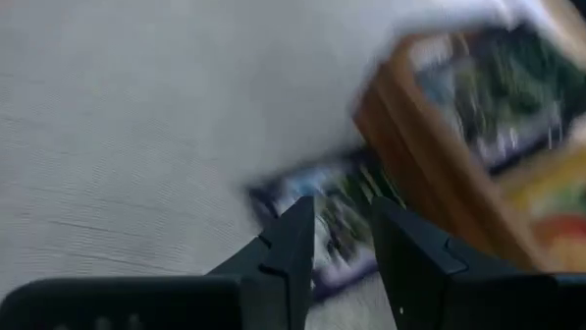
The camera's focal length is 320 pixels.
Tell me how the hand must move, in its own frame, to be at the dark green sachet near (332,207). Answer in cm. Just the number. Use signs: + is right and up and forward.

(-0.3, -3.2, 5.7)

